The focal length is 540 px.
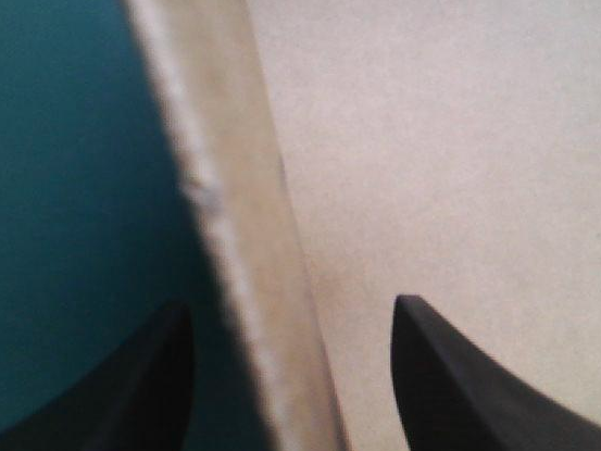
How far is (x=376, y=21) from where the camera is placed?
14.7 cm

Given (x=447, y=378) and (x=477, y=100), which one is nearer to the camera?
(x=447, y=378)

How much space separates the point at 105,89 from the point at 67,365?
82 millimetres

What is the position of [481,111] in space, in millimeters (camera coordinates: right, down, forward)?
(52, -33, 155)

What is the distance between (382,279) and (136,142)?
0.082 meters

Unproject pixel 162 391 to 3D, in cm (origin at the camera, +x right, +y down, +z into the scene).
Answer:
(-2.4, 2.9, 9.5)

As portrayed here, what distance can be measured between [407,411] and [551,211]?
8.6 cm

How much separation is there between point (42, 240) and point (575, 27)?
0.531 ft

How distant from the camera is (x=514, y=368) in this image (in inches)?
6.89

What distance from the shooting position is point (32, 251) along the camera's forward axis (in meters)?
0.152

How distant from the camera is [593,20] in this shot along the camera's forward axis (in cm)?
15.2

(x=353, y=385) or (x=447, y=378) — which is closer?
(x=447, y=378)

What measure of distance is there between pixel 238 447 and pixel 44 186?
0.320ft

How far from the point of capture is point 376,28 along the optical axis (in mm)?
148

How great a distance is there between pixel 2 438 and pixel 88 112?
0.097 meters

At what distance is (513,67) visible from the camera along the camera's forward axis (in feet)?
0.503

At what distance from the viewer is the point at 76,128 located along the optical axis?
146 mm

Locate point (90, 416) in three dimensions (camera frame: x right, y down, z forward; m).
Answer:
(-0.028, 0.026, 0.074)

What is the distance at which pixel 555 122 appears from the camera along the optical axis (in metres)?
0.158

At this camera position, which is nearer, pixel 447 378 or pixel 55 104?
pixel 447 378

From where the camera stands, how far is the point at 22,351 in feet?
0.522
